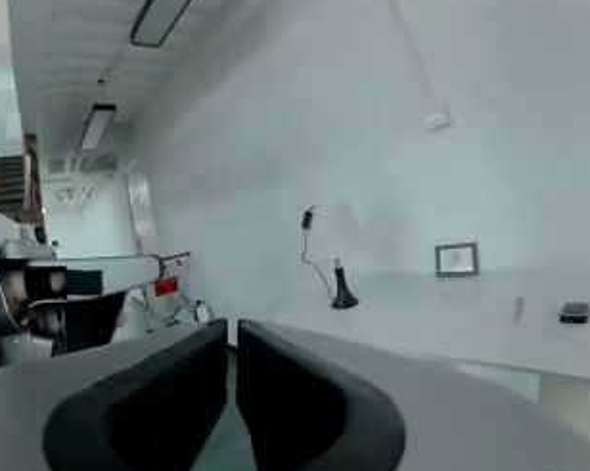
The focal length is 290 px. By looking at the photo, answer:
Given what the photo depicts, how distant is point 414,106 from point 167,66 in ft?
6.80

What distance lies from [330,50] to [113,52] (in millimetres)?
1661

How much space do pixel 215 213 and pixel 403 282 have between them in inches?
55.06

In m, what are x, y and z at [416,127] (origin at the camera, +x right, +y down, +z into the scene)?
(0.482, -0.401, 1.055)

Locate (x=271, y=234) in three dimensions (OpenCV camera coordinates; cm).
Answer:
(-14.0, -0.4, 172.4)

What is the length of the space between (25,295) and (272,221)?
1.55 meters

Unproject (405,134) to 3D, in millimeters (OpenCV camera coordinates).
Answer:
(446, -382, 1091)

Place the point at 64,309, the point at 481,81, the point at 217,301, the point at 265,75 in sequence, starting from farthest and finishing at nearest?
the point at 217,301, the point at 265,75, the point at 481,81, the point at 64,309

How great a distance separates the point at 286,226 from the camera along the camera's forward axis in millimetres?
1628

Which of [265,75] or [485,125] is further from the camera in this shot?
[265,75]

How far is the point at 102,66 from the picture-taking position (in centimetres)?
169.6

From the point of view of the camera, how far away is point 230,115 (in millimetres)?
1745

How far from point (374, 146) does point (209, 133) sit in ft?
4.13

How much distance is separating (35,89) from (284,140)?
1978 millimetres

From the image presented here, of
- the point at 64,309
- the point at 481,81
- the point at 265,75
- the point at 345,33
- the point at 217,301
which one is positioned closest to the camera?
the point at 64,309

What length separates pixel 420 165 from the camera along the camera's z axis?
1.08m

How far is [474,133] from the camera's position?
922mm

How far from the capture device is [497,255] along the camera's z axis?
3.156ft

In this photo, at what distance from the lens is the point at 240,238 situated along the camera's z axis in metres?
1.92

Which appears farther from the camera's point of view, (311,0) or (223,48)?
(223,48)

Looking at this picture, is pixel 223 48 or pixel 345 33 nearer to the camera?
pixel 345 33

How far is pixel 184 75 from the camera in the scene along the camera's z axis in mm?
2010

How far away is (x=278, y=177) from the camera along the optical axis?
1.59 metres
